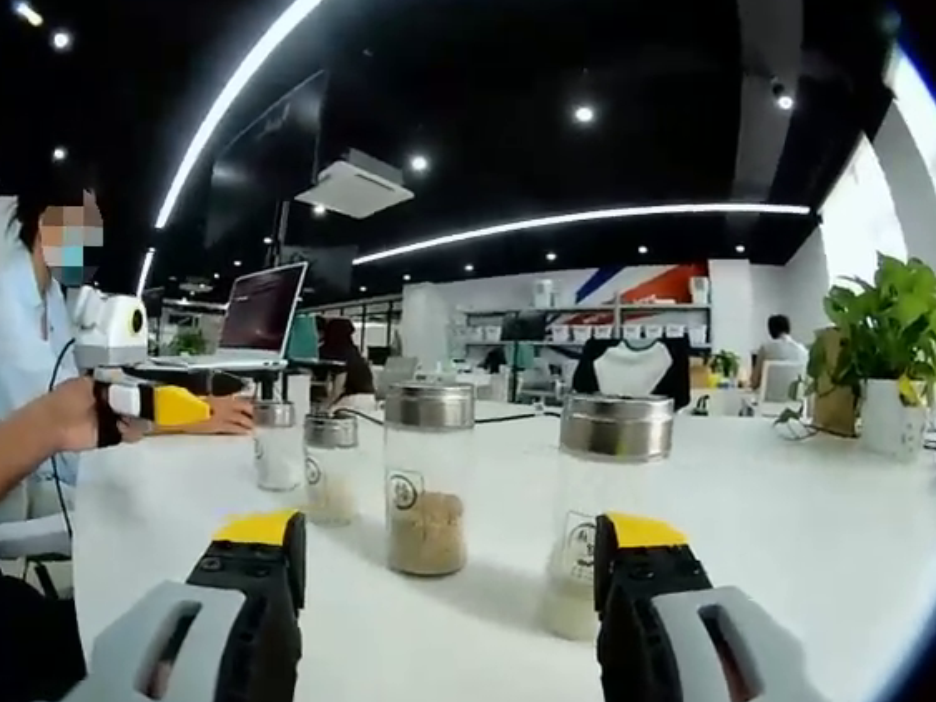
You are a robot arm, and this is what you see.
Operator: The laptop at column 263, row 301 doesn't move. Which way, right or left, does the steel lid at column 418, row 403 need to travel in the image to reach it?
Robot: left
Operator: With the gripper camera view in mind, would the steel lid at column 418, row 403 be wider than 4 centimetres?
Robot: no
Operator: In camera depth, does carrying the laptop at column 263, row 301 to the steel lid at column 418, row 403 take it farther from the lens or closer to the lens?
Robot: closer
